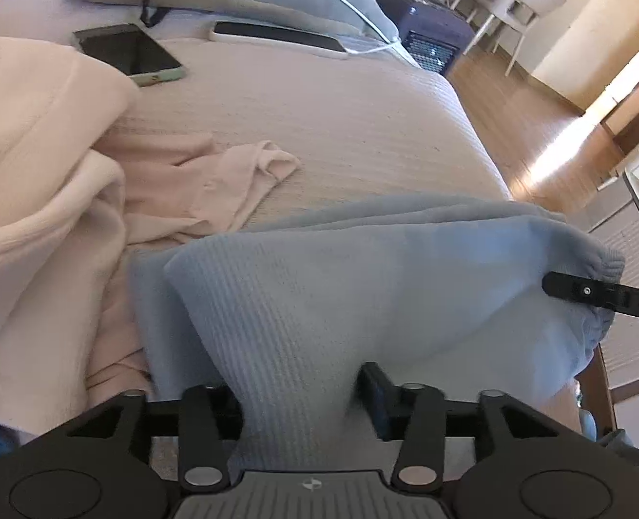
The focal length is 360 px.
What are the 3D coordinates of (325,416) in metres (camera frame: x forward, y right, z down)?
(0.112, 0.002, 0.051)

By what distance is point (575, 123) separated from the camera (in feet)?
7.965

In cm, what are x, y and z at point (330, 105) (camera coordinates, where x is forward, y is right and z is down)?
(28.4, 1.0, -12.8)

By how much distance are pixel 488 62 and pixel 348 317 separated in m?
2.716

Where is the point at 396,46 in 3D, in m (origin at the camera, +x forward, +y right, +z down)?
(0.408, 0.101, -0.277)

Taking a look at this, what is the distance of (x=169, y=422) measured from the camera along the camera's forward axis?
0.083 meters

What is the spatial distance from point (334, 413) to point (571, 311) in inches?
8.06

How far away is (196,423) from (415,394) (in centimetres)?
5.9

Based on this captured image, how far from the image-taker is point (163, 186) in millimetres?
186

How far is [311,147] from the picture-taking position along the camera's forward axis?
0.248m

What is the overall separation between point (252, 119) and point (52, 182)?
6.27 inches

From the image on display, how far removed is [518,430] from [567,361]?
17.5 centimetres

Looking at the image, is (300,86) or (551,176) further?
(551,176)

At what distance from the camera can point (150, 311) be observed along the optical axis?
0.138m

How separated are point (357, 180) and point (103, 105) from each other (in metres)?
0.167

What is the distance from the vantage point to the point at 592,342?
0.706 ft

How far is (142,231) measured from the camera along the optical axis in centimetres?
17.1

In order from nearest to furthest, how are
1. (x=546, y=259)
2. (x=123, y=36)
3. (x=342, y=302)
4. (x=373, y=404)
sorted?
(x=373, y=404)
(x=342, y=302)
(x=546, y=259)
(x=123, y=36)

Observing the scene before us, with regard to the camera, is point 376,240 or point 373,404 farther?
point 376,240

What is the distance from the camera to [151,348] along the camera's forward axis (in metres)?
0.132

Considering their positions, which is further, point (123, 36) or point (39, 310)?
point (123, 36)

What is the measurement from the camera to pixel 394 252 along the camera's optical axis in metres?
0.164

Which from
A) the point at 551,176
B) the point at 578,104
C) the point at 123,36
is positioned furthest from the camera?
the point at 578,104
